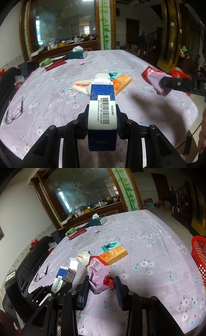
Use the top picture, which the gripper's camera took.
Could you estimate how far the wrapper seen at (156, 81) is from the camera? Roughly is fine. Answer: Depth: 12 centimeters.
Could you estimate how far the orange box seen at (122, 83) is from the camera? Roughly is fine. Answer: Depth: 25 centimeters.
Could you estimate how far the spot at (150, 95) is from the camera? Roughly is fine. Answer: Depth: 23 centimeters.
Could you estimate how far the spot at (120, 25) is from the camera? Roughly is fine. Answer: Depth: 359 centimeters.
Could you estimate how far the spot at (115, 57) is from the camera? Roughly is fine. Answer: Depth: 56 centimeters.
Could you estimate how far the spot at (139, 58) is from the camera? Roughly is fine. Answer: Depth: 55 centimeters.
